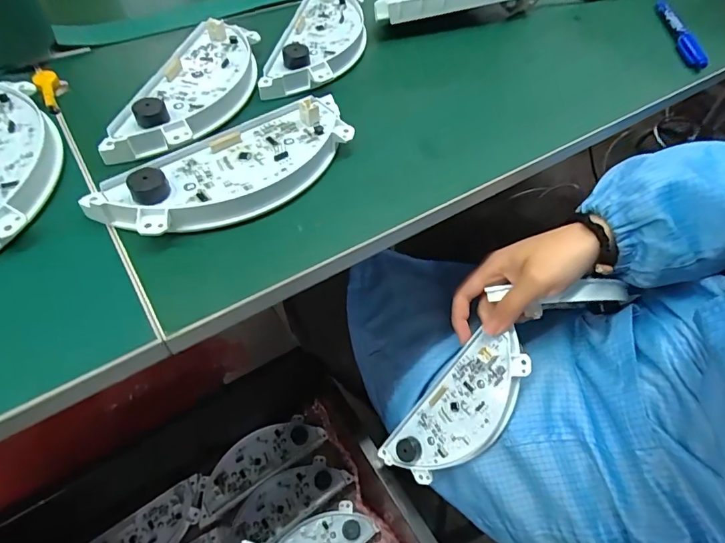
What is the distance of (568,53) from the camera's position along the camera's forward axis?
0.45 metres

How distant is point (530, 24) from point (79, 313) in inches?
19.06

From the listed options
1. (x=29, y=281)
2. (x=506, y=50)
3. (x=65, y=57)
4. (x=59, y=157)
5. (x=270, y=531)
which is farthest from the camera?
(x=270, y=531)

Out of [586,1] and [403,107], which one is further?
[586,1]

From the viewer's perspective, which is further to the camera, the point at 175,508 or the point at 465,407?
the point at 175,508

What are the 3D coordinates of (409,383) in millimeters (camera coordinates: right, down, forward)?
(45, 108, 428)

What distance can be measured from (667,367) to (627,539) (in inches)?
5.34

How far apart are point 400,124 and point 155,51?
24.4cm

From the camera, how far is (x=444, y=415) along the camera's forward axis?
1.298 feet

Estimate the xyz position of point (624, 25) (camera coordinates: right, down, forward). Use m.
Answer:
(0.278, -0.261, 0.474)

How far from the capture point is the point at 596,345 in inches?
15.89

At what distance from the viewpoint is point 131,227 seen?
264 mm

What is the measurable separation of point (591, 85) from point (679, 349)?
9.84 inches

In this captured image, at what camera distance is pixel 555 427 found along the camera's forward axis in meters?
0.38

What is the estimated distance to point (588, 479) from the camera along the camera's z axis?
360mm

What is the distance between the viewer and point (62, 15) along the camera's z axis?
855mm

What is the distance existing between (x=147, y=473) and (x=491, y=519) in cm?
40.2

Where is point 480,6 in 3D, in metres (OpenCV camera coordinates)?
(0.113, -0.254, 0.426)

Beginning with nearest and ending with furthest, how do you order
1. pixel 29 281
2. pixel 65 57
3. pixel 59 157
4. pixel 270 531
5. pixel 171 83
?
1. pixel 29 281
2. pixel 59 157
3. pixel 171 83
4. pixel 65 57
5. pixel 270 531

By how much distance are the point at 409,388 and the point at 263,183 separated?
250 millimetres

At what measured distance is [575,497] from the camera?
35.5 centimetres

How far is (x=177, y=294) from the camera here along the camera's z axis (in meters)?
0.26

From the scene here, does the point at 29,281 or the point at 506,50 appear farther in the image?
the point at 506,50
